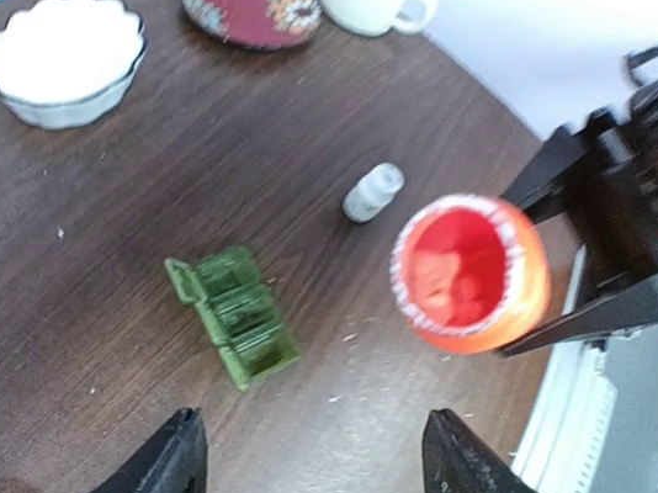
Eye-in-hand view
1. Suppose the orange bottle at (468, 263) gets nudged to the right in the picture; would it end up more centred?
no
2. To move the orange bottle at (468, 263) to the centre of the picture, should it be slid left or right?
left
